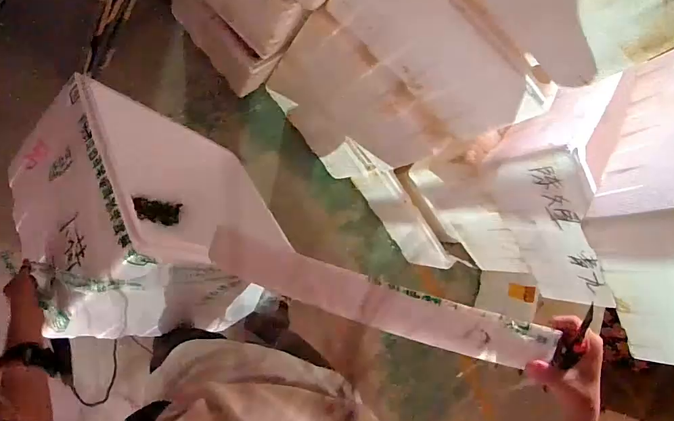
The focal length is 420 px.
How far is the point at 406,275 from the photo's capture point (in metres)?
1.698

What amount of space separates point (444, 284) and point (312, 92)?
0.963 m

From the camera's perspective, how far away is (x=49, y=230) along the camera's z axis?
0.592 meters

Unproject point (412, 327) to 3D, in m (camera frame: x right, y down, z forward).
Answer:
(0.082, 0.120, 0.416)

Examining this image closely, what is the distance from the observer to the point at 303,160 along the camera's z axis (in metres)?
1.506

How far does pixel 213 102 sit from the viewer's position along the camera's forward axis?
138.1cm

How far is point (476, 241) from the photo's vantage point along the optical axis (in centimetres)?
126.5

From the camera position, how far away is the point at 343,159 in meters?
1.400

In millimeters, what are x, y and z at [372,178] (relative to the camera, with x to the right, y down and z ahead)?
(118, -103, 1367)

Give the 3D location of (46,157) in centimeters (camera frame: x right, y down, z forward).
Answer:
(-54.1, -9.4, 63.8)

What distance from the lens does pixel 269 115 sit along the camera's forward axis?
142.0 centimetres

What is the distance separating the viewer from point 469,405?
70.29 inches

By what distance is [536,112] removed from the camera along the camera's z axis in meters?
0.713
